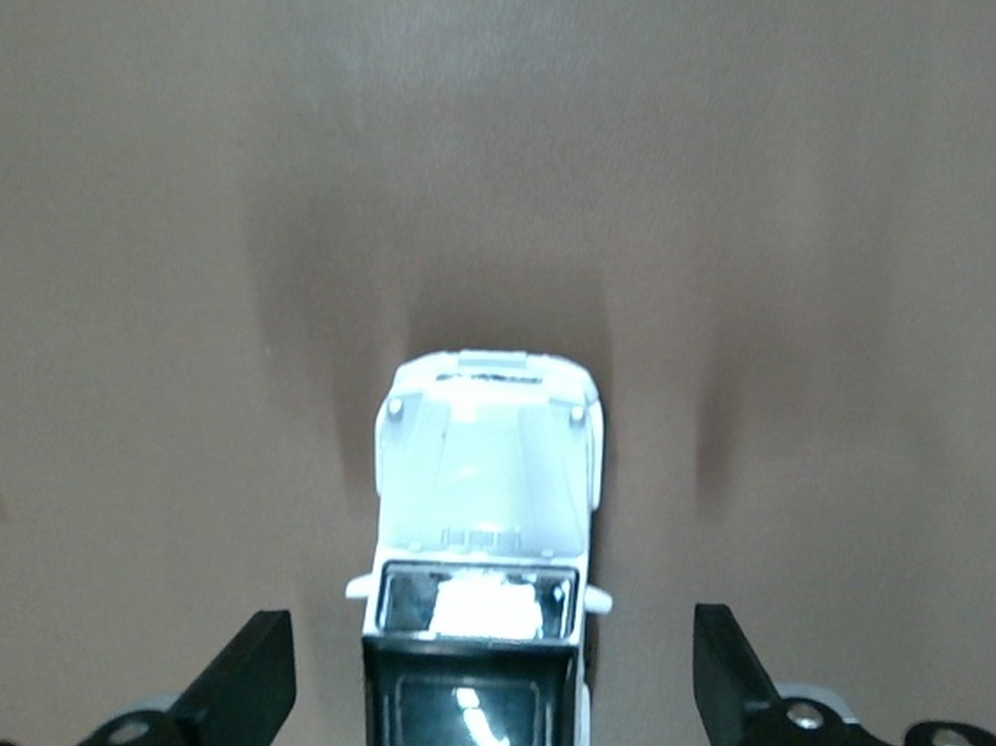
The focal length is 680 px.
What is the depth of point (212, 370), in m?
0.171
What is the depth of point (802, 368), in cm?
16.4
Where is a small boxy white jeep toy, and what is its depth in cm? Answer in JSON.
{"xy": [487, 517], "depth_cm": 14.4}
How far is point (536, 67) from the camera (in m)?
0.153
